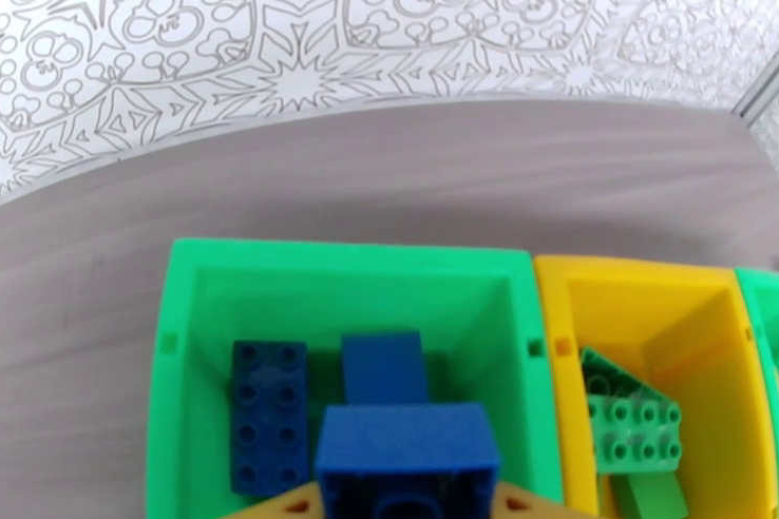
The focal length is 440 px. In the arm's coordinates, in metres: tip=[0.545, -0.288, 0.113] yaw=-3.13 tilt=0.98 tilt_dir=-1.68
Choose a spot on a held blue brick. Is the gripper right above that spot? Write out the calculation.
Held blue brick: at (407, 458)
Going straight down, the gripper lands at: (408, 506)
Gap right in the picture ≈ -0.006 m
Gap up in the picture ≈ 0.009 m
Picture right, in the arm's axes = (cos(yaw), sin(yaw)) = (cos(-3.13), sin(-3.13)) = (-1.000, -0.012)
Picture up, in the arm's axes = (-sin(yaw), cos(yaw)) = (0.012, -1.000)
Move = gap right × picture right + gap up × picture up = -0.006 × (-1.000, -0.012) + 0.009 × (0.012, -1.000) = (0.006, -0.009) m
New position = tip + move = (0.545, -0.288) + (0.006, -0.009) = (0.551, -0.297) m
Distance to move = √(0.006² + (-0.009)²) = 0.011 m
Lined up (within 0.02 m)? 0.011 < 0.02, so yes
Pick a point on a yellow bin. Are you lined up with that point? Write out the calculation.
Yellow bin: at (631, 279)
Going straight down, the gripper lands at: (408, 506)
Gap right in the picture ≈ 0.091 m
Gap up in the picture ≈ 0.076 m
Picture right, in the arm's axes = (cos(yaw), sin(yaw)) = (cos(-3.13), sin(-3.13)) = (-1.000, -0.012)
Picture up, in the arm's axes = (-sin(yaw), cos(yaw)) = (0.012, -1.000)
Move = gap right × picture right + gap up × picture up = 0.091 × (-1.000, -0.012) + 0.076 × (0.012, -1.000) = (-0.090, -0.077) m
New position = tip + move = (0.545, -0.288) + (-0.090, -0.077) = (0.455, -0.365) m
Distance to move = √((-0.090)² + (-0.077)²) = 0.118 m
Lined up (within 0.02 m)? 0.118 ≥ 0.02, so no
